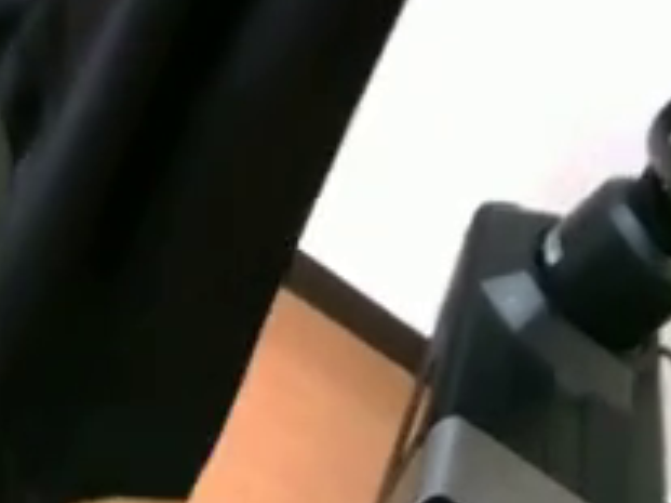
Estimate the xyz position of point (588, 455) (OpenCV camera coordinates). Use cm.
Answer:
(13.3, 10.7, 56.7)

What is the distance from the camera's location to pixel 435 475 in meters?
0.505

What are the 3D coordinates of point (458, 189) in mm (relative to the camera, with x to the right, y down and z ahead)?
(186, -98, 1610)

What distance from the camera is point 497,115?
153.2 cm

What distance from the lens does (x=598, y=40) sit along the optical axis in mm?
1443

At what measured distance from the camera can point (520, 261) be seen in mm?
633

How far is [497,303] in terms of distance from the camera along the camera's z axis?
607mm

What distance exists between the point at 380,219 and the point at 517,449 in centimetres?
114.0

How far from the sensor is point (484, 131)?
5.093ft

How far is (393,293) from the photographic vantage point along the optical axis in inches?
68.56

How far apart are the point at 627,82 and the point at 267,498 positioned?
2.570 feet

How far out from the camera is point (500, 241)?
64.7cm

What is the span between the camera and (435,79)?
1.526m

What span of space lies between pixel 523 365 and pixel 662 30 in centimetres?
97.2

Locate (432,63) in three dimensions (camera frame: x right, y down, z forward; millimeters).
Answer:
(139, -276, 1513)
